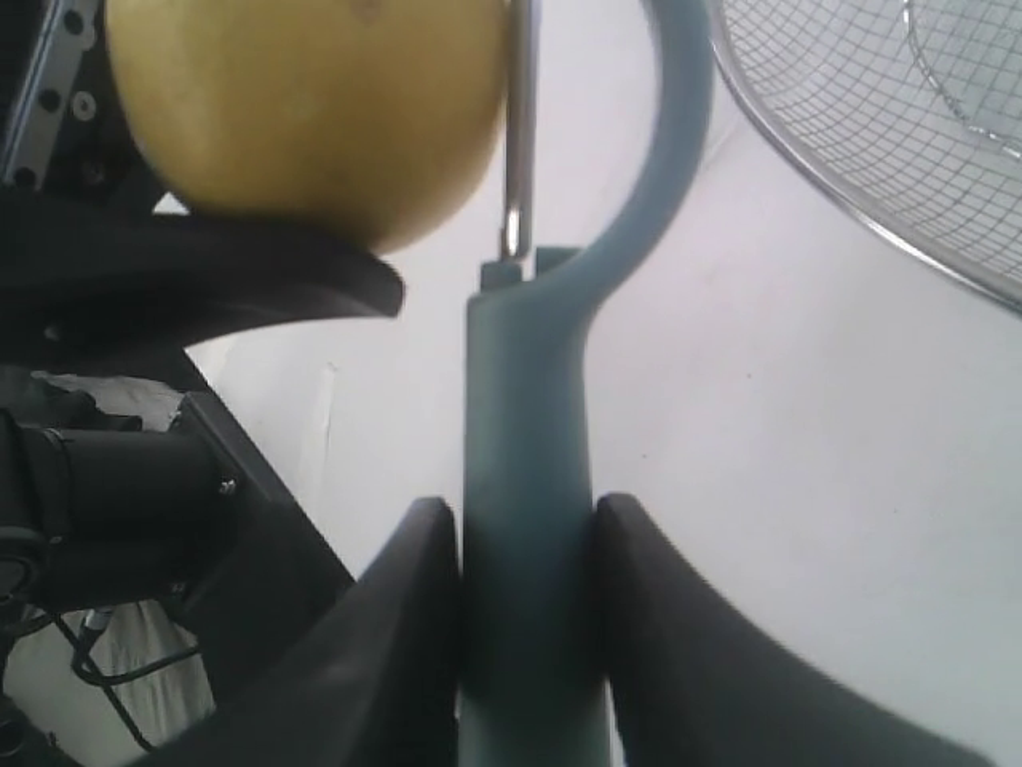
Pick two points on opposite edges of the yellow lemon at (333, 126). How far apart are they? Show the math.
True size ≈ 4.8 cm
Endpoints: (131, 126), (499, 126)
Size in the image = 499 − 131 = 368 px
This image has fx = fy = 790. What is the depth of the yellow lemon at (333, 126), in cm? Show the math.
Depth = focal length × true size ÷ size in the image = 790 × 4.8 ÷ 368 = 10.3 cm
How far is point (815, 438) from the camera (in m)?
0.261
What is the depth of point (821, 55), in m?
0.276
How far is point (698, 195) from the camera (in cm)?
29.8
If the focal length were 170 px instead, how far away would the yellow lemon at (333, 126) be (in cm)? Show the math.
Depth = focal length × true size ÷ size in the image = 170 × 4.8 ÷ 368 = 2.2 cm
